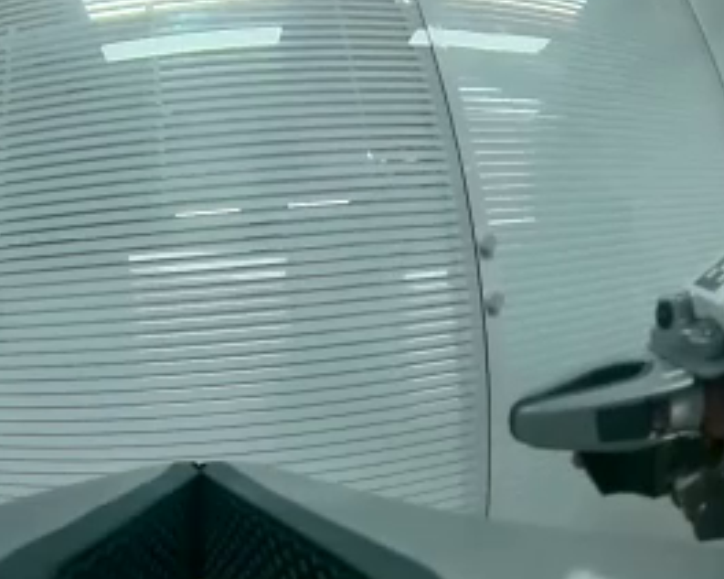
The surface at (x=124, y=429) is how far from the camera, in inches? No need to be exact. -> 22 in
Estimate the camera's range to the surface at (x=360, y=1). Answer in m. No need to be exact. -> 0.75 m
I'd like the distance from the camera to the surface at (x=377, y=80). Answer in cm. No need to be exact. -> 75 cm
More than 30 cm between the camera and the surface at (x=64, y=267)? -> yes
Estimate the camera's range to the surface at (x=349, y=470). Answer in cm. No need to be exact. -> 71 cm
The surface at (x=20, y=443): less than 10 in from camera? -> no
